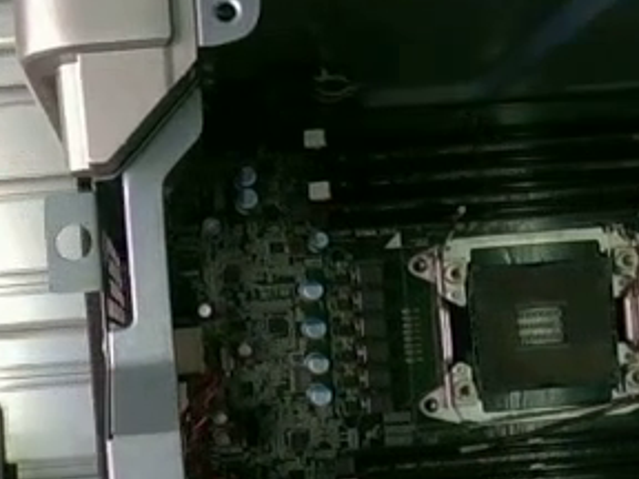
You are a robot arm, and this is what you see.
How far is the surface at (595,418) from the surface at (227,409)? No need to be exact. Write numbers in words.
fifteen centimetres
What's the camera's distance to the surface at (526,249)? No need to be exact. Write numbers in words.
thirty-seven centimetres
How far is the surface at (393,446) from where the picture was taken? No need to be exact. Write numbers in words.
thirty-five centimetres
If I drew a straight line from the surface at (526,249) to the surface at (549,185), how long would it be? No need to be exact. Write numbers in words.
three centimetres
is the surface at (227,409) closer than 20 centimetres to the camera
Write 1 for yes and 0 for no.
0
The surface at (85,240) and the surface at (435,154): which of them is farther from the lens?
the surface at (435,154)
